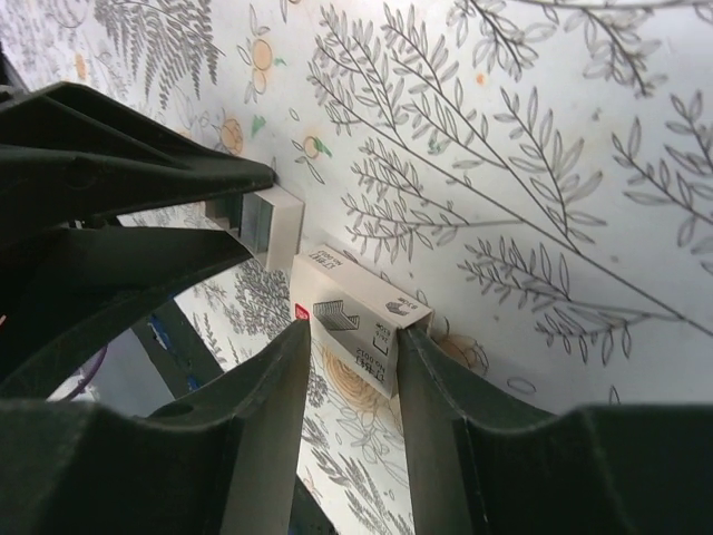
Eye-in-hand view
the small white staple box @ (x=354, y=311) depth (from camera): 14cm
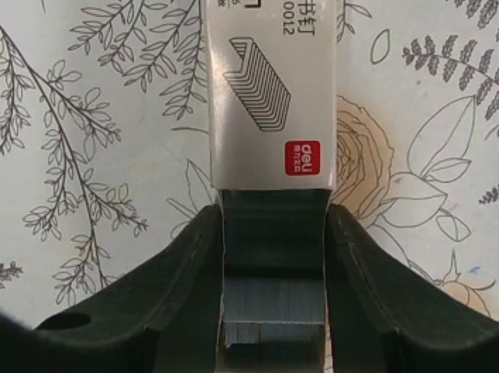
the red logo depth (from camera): 13cm
